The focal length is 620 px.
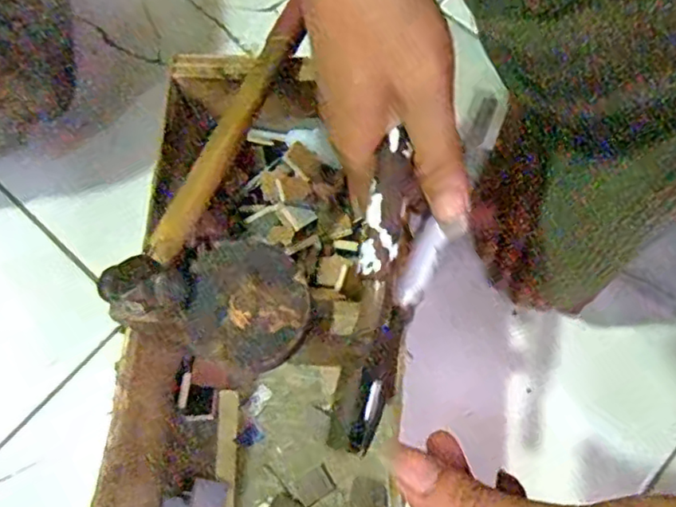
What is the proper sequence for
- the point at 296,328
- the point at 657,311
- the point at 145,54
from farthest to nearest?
the point at 145,54 → the point at 657,311 → the point at 296,328

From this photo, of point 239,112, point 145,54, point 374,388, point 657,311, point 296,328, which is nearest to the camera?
point 374,388

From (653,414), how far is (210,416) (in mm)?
344

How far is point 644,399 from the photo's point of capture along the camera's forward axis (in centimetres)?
49.7

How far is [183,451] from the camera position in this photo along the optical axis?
17.11 inches

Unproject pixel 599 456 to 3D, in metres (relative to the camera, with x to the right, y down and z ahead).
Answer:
(0.202, 0.157, 0.478)

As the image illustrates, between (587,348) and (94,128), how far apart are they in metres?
0.471

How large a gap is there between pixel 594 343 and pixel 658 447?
91 mm

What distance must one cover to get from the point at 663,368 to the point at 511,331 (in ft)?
0.417

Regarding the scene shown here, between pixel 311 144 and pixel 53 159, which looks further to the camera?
pixel 53 159

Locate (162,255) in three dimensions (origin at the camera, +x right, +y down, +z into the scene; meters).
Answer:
(-0.085, 0.001, 0.305)

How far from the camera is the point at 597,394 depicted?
499mm

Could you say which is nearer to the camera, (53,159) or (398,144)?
(398,144)

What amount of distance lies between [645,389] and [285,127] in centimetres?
35.3

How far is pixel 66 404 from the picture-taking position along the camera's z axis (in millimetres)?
523

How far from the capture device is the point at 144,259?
30.4 centimetres

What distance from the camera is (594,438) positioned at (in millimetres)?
485

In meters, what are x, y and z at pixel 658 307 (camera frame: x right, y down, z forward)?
(0.269, 0.045, 0.516)

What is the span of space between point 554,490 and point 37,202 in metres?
0.492

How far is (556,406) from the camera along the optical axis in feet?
1.621

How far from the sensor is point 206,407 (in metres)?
0.441

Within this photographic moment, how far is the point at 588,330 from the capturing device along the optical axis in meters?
0.517

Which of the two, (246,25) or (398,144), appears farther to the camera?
(246,25)
